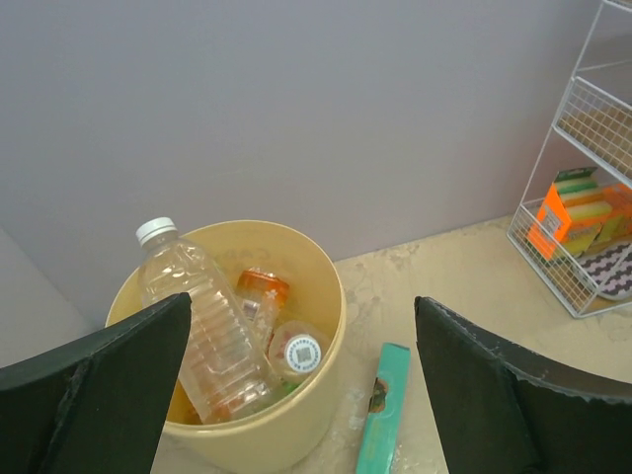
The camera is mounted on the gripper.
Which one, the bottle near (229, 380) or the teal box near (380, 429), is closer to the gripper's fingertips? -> the bottle
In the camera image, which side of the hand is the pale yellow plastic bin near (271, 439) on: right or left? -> left
